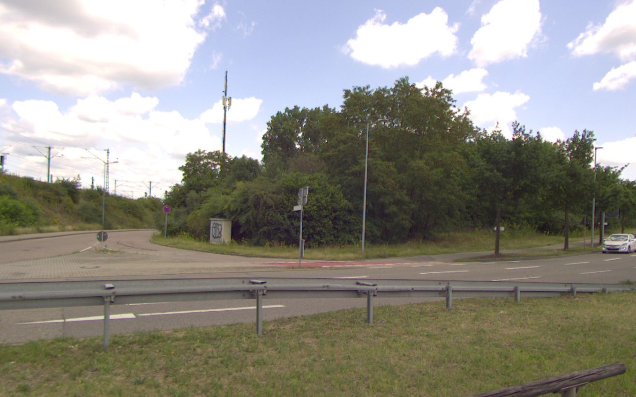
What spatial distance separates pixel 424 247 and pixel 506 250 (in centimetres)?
526

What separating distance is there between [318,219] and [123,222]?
47.6 meters

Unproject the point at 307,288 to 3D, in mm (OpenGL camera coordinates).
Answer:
(-173, -1401, -7395)

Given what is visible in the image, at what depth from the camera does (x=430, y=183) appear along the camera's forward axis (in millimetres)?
37499

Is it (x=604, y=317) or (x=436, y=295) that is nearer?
(x=604, y=317)

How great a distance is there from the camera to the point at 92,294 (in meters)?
5.79

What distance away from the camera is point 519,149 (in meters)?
28.8

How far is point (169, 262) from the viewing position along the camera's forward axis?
1924 centimetres

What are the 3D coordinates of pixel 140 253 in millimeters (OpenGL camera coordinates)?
(-9223, -2769, -23551)

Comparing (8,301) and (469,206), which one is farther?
(469,206)

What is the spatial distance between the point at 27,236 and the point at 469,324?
34793mm

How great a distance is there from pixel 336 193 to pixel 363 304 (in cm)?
2672

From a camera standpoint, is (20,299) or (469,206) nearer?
(20,299)

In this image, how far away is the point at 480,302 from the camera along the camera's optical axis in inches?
348

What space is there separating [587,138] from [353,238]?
65.1ft

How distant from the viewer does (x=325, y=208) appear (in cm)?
3407

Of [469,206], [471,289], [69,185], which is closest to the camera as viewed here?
[471,289]

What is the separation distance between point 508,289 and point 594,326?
3052mm

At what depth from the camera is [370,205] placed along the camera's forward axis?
44.9m

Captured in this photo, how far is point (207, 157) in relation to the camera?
5438cm

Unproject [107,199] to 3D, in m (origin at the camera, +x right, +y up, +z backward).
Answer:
(-35.89, -0.18, -77.68)

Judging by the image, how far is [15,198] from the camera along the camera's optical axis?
40405mm

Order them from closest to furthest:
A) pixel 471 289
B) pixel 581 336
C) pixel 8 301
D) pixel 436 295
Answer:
pixel 8 301 → pixel 581 336 → pixel 471 289 → pixel 436 295
